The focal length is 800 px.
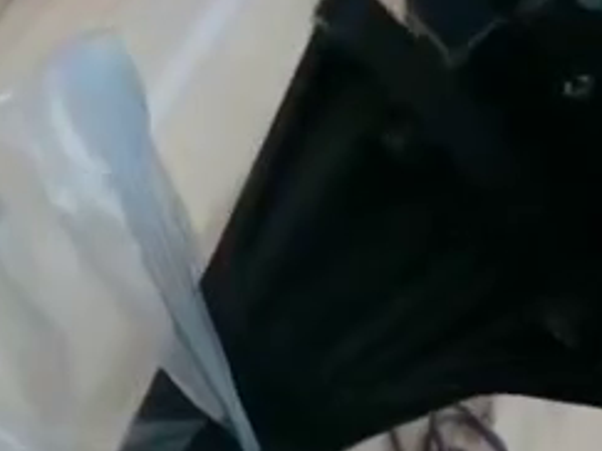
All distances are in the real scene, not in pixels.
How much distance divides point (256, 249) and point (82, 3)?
24.6cm

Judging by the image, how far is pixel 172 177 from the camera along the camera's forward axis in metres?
0.307

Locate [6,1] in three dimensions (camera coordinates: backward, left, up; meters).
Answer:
(-0.306, 0.114, 0.087)

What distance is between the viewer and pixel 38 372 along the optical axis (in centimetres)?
25.0

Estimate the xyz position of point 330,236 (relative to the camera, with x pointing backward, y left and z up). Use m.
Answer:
(-0.105, -0.003, -0.002)

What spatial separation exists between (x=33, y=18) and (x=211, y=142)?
0.277ft

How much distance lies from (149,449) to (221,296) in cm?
2.4

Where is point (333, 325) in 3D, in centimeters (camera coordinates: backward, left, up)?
(-10.5, -0.4, -1.3)

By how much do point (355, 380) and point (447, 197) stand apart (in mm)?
25

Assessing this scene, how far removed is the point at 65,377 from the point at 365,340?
0.173 metres

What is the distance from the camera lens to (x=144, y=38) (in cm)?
32.6

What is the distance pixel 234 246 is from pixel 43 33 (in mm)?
232

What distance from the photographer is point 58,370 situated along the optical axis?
25.1 centimetres

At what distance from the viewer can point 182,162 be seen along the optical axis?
0.311 metres

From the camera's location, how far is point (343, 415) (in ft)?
0.341

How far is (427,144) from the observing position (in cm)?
10.1

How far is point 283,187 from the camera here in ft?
0.347

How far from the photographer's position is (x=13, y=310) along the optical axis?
25.3 cm
